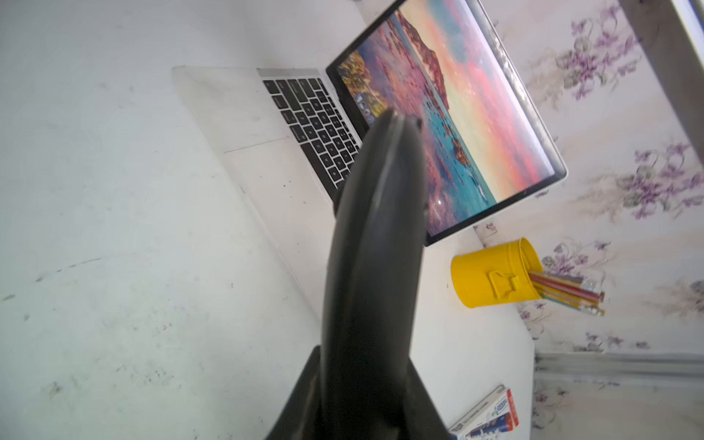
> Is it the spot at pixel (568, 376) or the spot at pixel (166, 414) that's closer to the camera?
spot at pixel (166, 414)
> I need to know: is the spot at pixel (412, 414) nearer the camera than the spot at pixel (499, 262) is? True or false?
true
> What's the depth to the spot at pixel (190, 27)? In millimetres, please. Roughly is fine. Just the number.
258
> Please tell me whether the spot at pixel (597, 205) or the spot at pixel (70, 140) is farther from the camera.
spot at pixel (597, 205)
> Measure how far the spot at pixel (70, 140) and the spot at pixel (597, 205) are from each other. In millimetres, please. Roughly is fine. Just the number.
713
